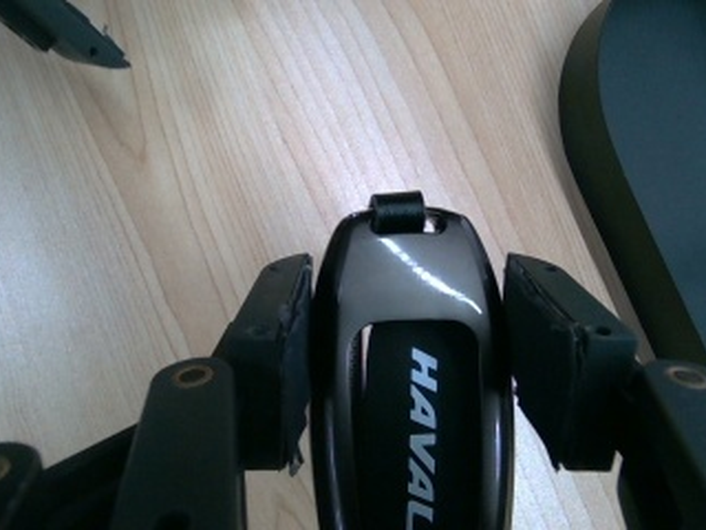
Please report the distance between the lens and the pale wooden table located at (x=122, y=221). (Unit: centimeters) Approx. 18.5 cm
Please report the distance between the lens and the glossy black car key fob located at (x=409, y=365). (Unit: centimeters) Approx. 8.5 cm
Please report the distance between the lens and the point at (x=433, y=122). (Unit: centimeters) Approx. 20.2 cm
Please report the distance between the lens and the point at (x=18, y=113). (Unit: centimeters) Approx. 18.5 cm
Please report the distance between the lens and the point at (x=195, y=376). (Unit: centimeters) Approx. 6.6 cm
Please report the distance between the lens and the point at (x=283, y=374). (Unit: centimeters) Approx. 6.8 cm
So how far away from us is the point at (x=537, y=283) in this picture? (Unit: centimeters) Approx. 8.0 cm
